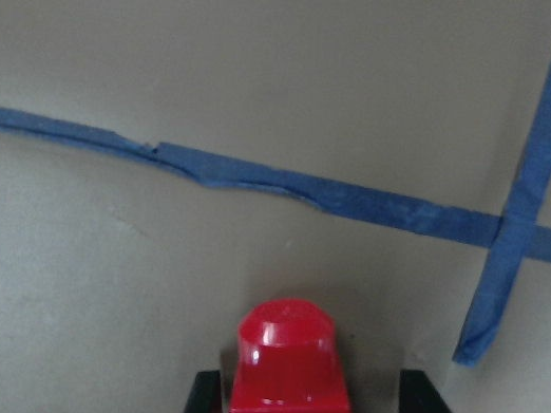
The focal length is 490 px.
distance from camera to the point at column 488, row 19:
13.3 centimetres.
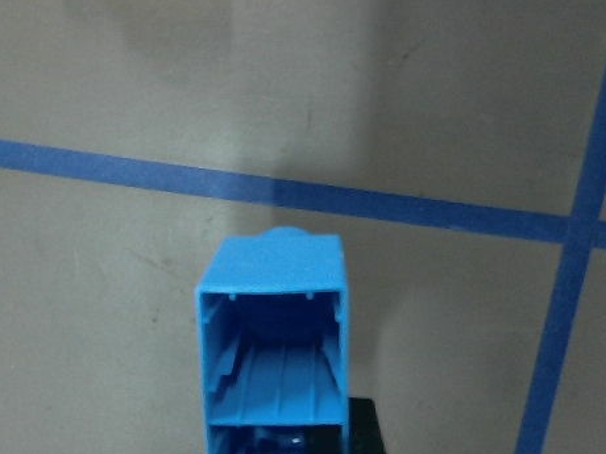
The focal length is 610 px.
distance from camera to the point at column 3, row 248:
22.6 centimetres.
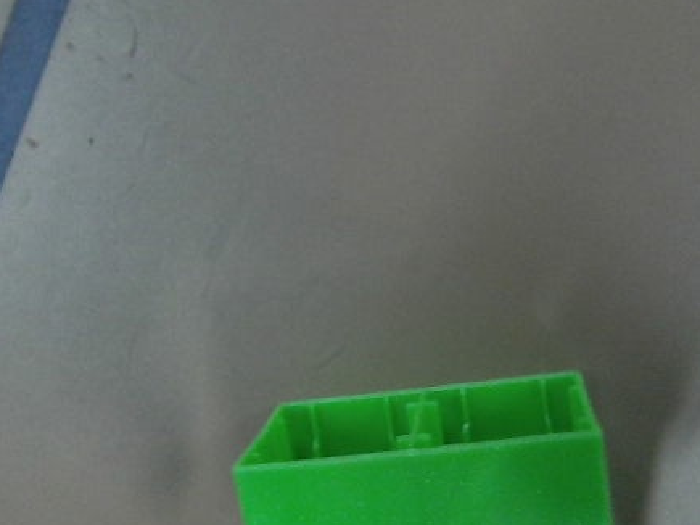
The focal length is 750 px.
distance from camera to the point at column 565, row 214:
14.2 centimetres.
